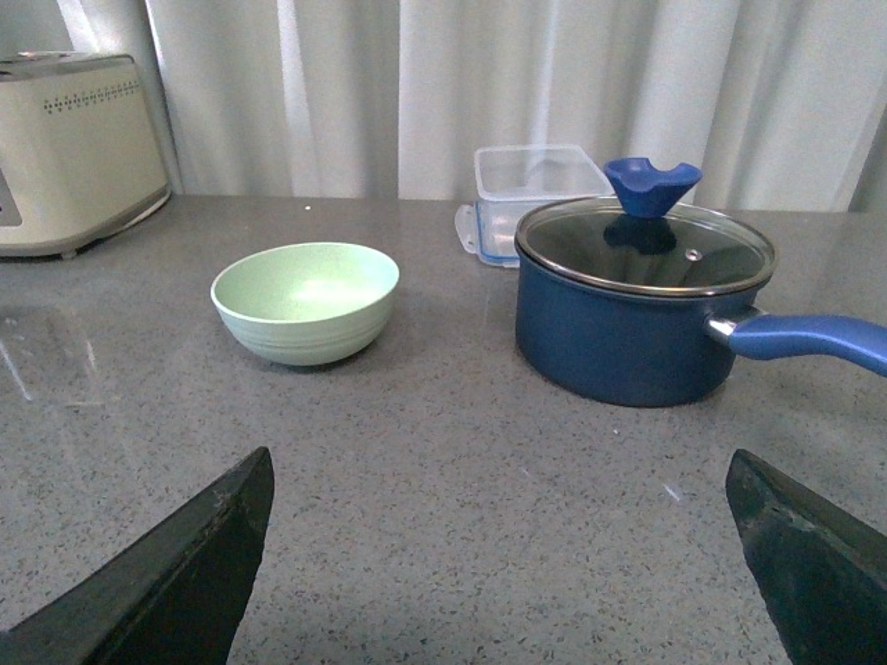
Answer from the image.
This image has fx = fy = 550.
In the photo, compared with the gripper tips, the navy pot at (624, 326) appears higher.
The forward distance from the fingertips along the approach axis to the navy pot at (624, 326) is 21.1 cm.
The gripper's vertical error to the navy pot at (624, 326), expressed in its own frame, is 8.7 cm down.
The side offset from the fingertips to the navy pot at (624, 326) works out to 9.8 cm to the right.
